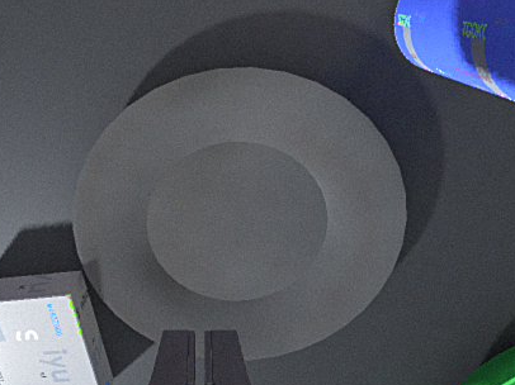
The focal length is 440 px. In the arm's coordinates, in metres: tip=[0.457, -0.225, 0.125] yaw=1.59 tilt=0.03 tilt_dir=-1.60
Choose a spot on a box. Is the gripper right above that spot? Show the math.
Box: at (43, 342)
Going straight down, the gripper lands at: (206, 202)
Gap right in the picture ~ -0.102 m
Gap up in the picture ~ -0.089 m
Picture right, in the arm's axes = (cos(yaw), sin(yaw)) = (cos(1.59), sin(1.59)) = (-0.019, 1.000)
Picture up, in the arm's axes = (-sin(yaw), cos(yaw)) = (-1.000, -0.019)
Move = gap right * picture right + gap up * picture up = -0.102 * (-0.019, 1.000) + (-0.089) * (-1.000, -0.019) = (0.091, -0.100) m
Goal = tip + move = (0.457, -0.225) + (0.091, -0.100) = (0.548, -0.325) m
Length of the move = sqrt(0.091**2 + (-0.100)**2) = 0.135 m
Lined up (within 0.02 m)? 0.135 >= 0.02, so no
